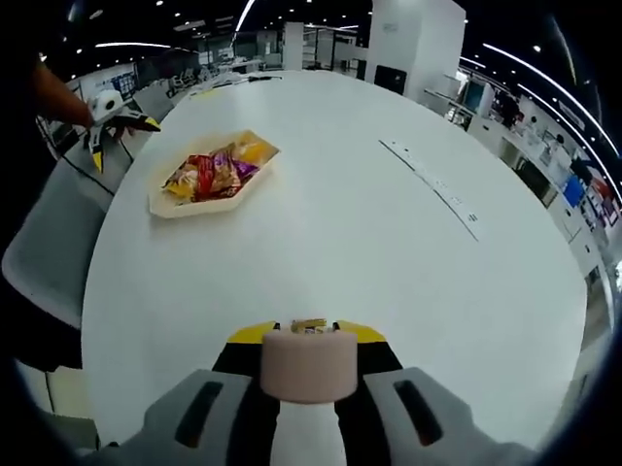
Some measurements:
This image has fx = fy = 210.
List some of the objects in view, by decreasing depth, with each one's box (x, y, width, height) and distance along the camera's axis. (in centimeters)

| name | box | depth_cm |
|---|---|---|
| gray chair | [167, 76, 19, 21] | 415.4 |
| black monitor | [374, 65, 33, 30] | 196.1 |
| wrapped snack | [234, 132, 41, 35] | 29.3 |
| wrapped snack | [233, 160, 26, 23] | 26.8 |
| wrapped snack | [192, 155, 23, 47] | 26.0 |
| white ruler strip | [379, 140, 103, 101] | 25.8 |
| beige snack tray | [148, 130, 131, 88] | 24.5 |
| wrapped snack | [163, 155, 38, 48] | 24.4 |
| wrapped snack | [210, 144, 31, 50] | 24.3 |
| wrapped snack | [210, 185, 32, 14] | 23.8 |

